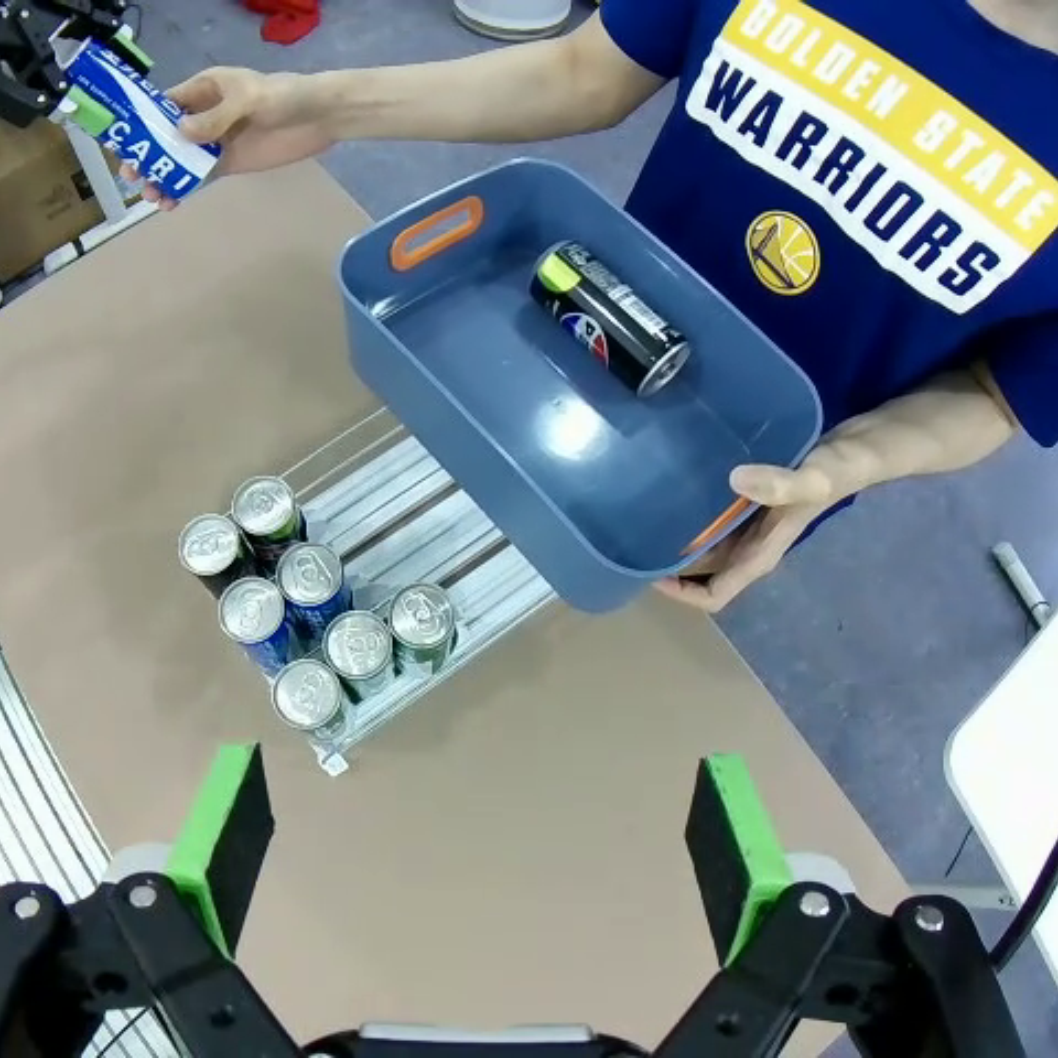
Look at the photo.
Q1. Between the black can at column 596, row 307 and the blue can at column 254, row 622, how far is it, in cm? No need to be exact. Reply in plain English.
A1. Between the blue can at column 254, row 622 and the black can at column 596, row 307, the distance is 34 centimetres.

Q2. Longest side of the black can at column 596, row 307 — how long, in cm? No need to be exact. Reply in plain English.
A2. Taking its longest dimension, the black can at column 596, row 307 measures about 12 centimetres.

Q3. How far away from the viewer does the blue can at column 254, row 622 sit, in cm? No need to be exact. Reply in plain English.
A3. Seen from the camera, the blue can at column 254, row 622 lies at a depth of 58 centimetres.

